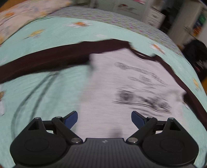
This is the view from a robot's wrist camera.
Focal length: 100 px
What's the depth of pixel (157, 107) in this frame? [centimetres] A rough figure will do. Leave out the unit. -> 27
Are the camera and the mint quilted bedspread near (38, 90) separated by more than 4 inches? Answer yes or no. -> Yes.
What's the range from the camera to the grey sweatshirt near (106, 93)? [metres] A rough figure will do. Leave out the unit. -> 0.26
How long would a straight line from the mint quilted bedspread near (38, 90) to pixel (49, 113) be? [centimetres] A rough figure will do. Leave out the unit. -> 8
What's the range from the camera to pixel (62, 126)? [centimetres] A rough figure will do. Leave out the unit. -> 8
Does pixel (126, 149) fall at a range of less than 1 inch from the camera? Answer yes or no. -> No.
